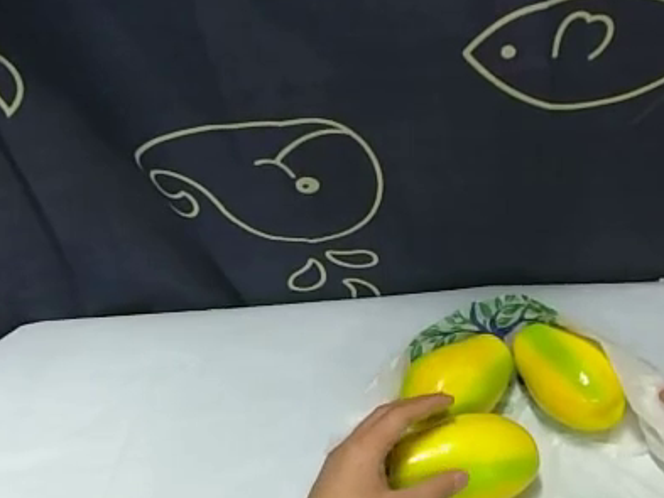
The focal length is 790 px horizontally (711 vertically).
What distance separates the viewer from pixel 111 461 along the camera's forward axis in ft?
2.12

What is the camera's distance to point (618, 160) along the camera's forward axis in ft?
2.06

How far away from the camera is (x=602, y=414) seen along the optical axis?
0.57m

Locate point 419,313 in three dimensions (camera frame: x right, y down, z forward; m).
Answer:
(0.085, 0.069, 0.758)

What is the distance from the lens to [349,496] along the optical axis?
18.75 inches

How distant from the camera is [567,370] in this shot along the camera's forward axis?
0.59m

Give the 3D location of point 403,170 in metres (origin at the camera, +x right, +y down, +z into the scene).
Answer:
(0.060, -0.073, 0.653)

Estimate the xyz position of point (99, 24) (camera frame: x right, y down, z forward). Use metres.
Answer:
(-0.166, -0.180, 0.574)

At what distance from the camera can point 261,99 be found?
0.60 meters

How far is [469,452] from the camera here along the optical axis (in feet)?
1.78

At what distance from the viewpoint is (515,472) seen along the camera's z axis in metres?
0.55

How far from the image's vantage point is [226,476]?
0.62m

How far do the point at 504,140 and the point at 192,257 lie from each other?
0.31m
